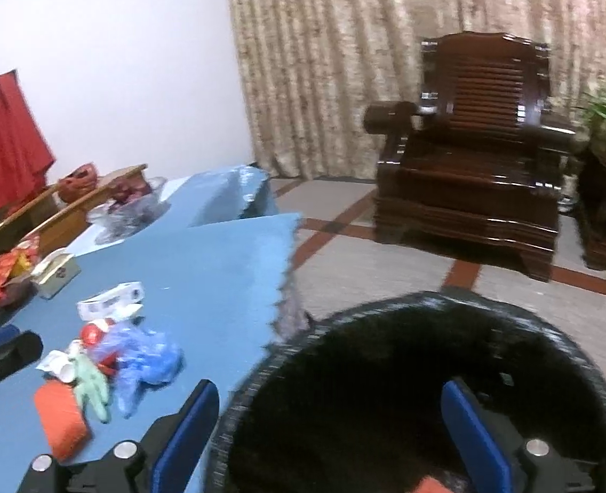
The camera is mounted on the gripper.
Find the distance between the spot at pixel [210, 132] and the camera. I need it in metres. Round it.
Approx. 2.4 meters
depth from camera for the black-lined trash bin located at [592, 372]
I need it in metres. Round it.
Approx. 0.2 meters
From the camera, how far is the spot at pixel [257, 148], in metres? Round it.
Approx. 2.8 meters
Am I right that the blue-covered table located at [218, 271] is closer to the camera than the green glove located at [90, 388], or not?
No
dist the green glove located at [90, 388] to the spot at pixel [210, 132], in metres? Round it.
Approx. 2.4 meters
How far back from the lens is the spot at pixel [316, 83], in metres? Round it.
Approx. 2.2 meters
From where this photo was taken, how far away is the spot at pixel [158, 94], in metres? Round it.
Approx. 2.0 meters
